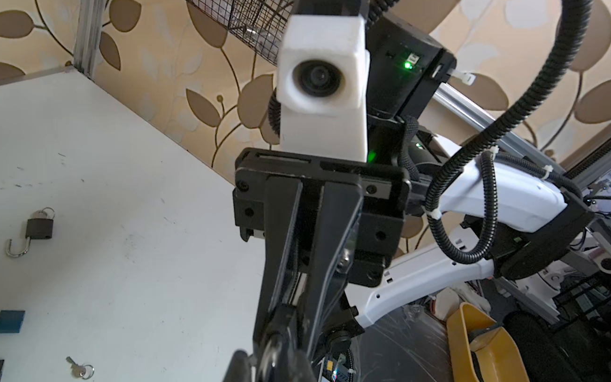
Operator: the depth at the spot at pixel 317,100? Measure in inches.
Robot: 5.4
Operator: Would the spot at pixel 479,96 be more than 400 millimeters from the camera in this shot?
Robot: yes
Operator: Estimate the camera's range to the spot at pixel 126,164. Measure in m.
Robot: 0.605
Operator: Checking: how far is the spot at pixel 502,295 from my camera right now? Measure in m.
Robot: 1.207
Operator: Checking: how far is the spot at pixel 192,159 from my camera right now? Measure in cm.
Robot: 72.8
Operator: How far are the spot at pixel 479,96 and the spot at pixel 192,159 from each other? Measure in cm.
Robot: 60.7
